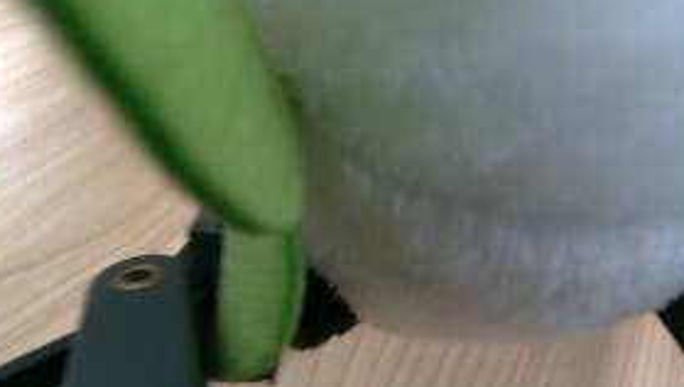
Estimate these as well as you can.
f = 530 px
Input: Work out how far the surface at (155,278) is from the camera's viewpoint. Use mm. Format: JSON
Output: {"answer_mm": 74}
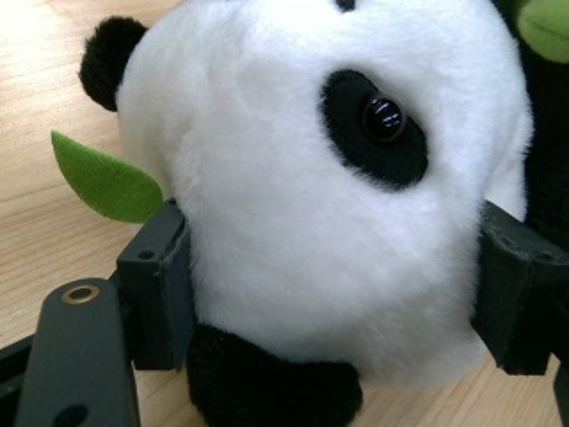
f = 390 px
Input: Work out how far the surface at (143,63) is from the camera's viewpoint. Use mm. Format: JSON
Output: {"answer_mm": 108}
